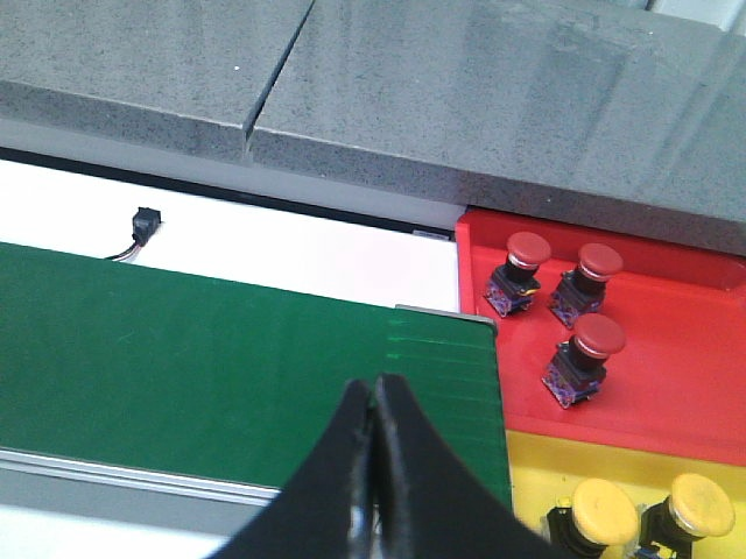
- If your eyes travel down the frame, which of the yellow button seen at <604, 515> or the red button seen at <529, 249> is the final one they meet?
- the yellow button
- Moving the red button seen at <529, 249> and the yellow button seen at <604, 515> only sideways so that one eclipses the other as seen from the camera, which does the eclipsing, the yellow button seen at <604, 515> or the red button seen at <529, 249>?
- the yellow button
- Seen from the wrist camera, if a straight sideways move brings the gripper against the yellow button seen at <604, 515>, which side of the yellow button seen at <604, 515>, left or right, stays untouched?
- right
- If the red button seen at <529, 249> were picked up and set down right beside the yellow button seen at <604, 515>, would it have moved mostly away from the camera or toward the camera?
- toward the camera
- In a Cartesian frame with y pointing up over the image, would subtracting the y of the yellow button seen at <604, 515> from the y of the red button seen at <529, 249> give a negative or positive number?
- positive
